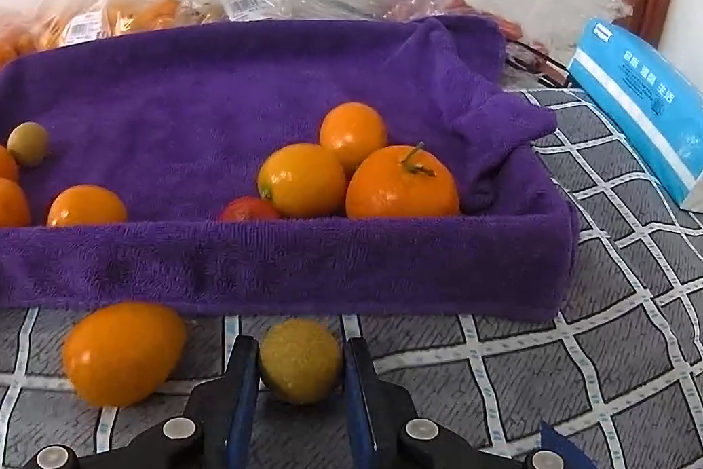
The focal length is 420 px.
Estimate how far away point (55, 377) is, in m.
0.127
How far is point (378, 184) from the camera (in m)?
0.144
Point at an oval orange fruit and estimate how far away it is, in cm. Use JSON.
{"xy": [123, 351], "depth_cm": 11.0}
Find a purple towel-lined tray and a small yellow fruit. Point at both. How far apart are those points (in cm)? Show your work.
Purple towel-lined tray: at (224, 263), depth ≈ 13.1 cm
Small yellow fruit: at (300, 360), depth ≈ 10.7 cm
Gap in the image plane ≈ 3.4 cm
Depth gap = 13.1 − 10.7 = 2.4 cm
Distance = √(gap in the image plane² + depth gap²) = √(3.4² + 2.4²) = 4.2 cm
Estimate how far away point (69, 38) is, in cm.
31.9
